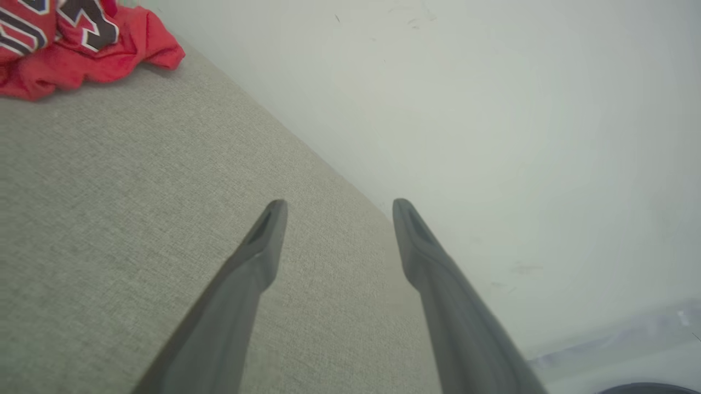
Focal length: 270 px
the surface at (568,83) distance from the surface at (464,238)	0.436 meters
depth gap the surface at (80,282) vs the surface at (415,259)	0.065 meters
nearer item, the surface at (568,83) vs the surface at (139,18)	the surface at (139,18)
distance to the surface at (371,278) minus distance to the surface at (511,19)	-0.132 meters
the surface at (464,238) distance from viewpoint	0.747 meters
